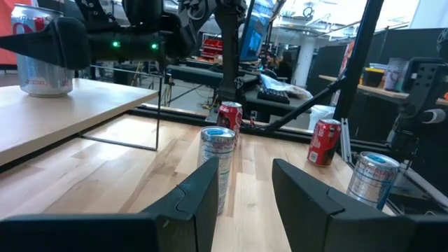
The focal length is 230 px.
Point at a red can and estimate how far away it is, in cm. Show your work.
Pixel: (327, 129)
Edges: (317, 165), (330, 119)
Apparent span = √((330 − 317)² + (165 − 119)²) = 48 px
Real span ≈ 12.8 cm
Distance = focal length × real span / apparent span = 230 × 12.8 / 48 = 61.3 cm
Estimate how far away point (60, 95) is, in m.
0.37
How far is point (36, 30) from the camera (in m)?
0.32
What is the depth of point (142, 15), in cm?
35.1
